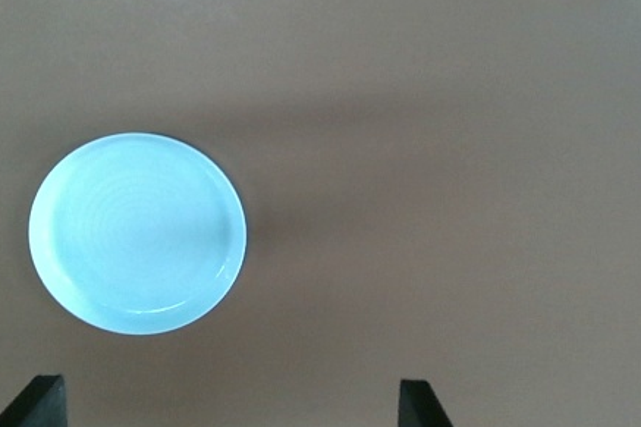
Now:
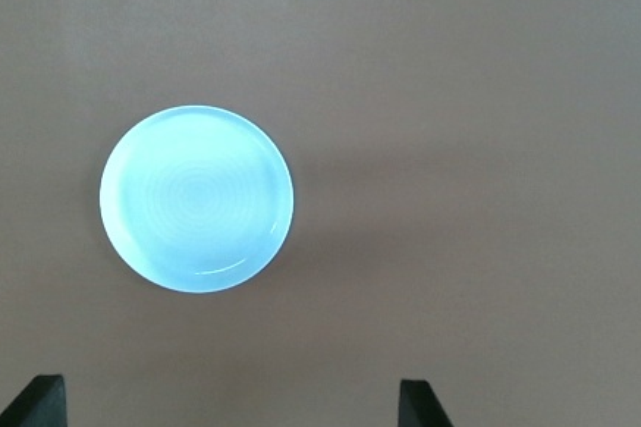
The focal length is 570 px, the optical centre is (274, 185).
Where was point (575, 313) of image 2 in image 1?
[544, 335]
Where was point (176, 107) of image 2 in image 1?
[112, 135]
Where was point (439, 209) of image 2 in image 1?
[404, 234]
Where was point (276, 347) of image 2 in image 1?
[232, 384]
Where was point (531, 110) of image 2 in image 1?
[501, 128]
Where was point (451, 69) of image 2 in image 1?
[416, 86]
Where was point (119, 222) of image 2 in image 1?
[53, 262]
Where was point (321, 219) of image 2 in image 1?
[278, 249]
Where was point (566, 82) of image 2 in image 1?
[538, 98]
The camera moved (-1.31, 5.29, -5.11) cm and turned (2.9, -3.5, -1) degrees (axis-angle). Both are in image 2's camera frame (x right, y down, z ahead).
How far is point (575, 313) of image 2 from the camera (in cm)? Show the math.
Same point in image 1: (544, 335)
Lens distortion: small
Without the rotation = (544, 335) rotated by (-2.9, 3.5, 1) degrees = (589, 377)
Disparity in y = 377 - 313 = 64 px
Pixels from centre = 377 - 185 = 192 px
Depth = (focal length * move down - pixels from centre * move ahead) / disparity = (570 * 5.29 - 192 * (-5.11)) / 64 = (3015.3 - (-981.12)) / 64 = 3996.42 / 64 = 62.4 cm
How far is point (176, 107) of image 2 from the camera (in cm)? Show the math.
Same point in image 1: (112, 135)
Lens distortion: small
Without the rotation = (112, 135) rotated by (-2.9, 3.5, 1) degrees = (150, 162)
Disparity in y = 162 - 107 = 55 px
Pixels from centre = 162 - 185 = -23 px
Depth = (focal length * move down - pixels from centre * move ahead) / disparity = (570 * 5.29 - (-23) * (-5.11)) / 55 = (3015.3 - 117.53) / 55 = 2897.77 / 55 = 52.7 cm
